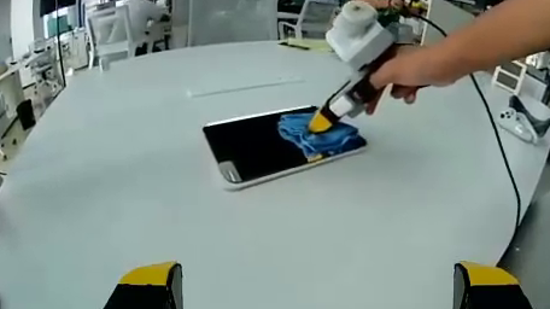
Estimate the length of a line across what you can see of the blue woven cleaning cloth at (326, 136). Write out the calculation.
Physical size ≈ 12.8 cm
Opposite edges: (281, 136), (360, 136)
Size in the image = 360 - 281 = 79 px
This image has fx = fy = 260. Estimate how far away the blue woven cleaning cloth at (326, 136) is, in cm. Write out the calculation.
Depth = focal length * physical size / size in the image = 260 * 12.8 / 79 = 42.1 cm
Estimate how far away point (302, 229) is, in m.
0.267
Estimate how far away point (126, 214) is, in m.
0.244
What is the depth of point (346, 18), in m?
0.270
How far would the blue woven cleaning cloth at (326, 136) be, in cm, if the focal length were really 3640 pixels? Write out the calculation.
Depth = focal length * physical size / size in the image = 3640 * 12.8 / 79 = 589.8 cm
